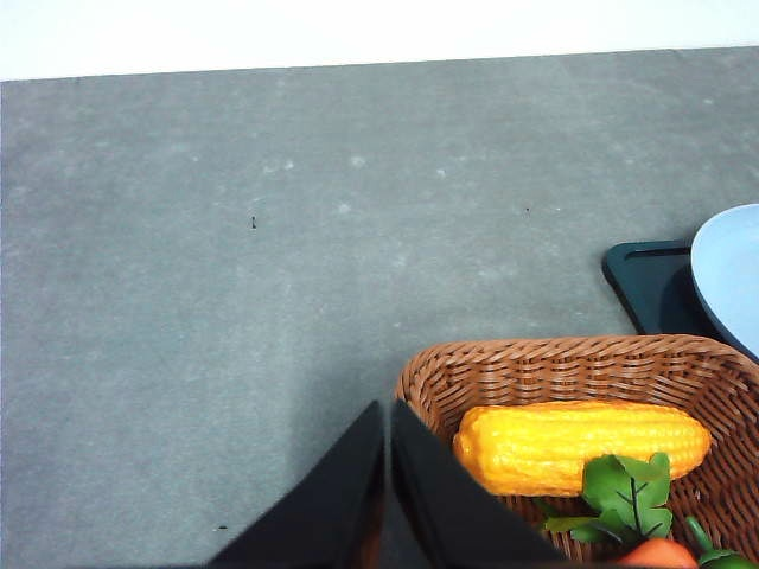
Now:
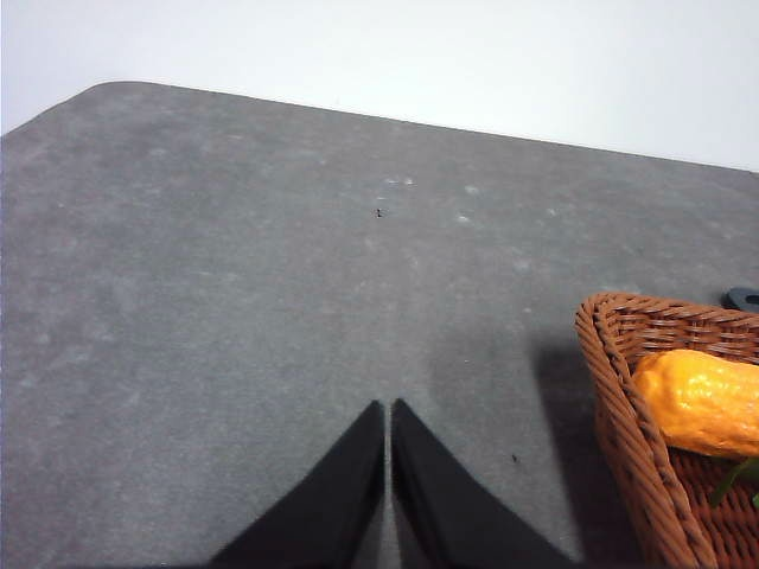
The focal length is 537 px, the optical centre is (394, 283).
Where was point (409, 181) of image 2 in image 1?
[290, 165]
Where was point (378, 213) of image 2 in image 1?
[253, 224]
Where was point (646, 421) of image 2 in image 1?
hidden
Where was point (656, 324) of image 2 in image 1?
[486, 369]
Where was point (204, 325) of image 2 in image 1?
[68, 427]
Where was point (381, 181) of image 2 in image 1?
[258, 174]
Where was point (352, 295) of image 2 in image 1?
[218, 349]
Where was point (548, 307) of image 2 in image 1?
[419, 315]
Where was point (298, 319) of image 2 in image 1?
[161, 396]
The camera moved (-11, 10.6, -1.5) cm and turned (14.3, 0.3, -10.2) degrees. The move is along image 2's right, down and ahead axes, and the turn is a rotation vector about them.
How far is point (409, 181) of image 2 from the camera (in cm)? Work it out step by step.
Same point in image 1: (290, 165)
Lens distortion: small
With the camera's turn undone = (290, 165) rotated by (-14.3, -0.3, 10.2) degrees = (300, 284)
Disparity in x = 300 − 409 = -109 px
Pixels from centre = 300 − 394 = -94 px
Depth = (focal length × move right − pixels from centre × move ahead) ÷ disparity = (537 × (-11) − (-94) × (-1.5)) ÷ (-109) = (-5907 − 141) ÷ (-109) = -6048 ÷ (-109) = 55.5 cm
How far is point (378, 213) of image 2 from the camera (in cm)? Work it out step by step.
Same point in image 1: (253, 224)
Lens distortion: small
With the camera's turn undone = (253, 224) rotated by (-14.3, -0.3, 10.2) degrees = (251, 334)
Disparity in x = 251 − 378 = -127 px
Pixels from centre = 251 − 394 = -143 px
Depth = (focal length × move right − pixels from centre × move ahead) ÷ disparity = (537 × (-11) − (-143) × (-1.5)) ÷ (-127) = (-5907 − 214.5) ÷ (-127) = -6121.5 ÷ (-127) = 48.2 cm
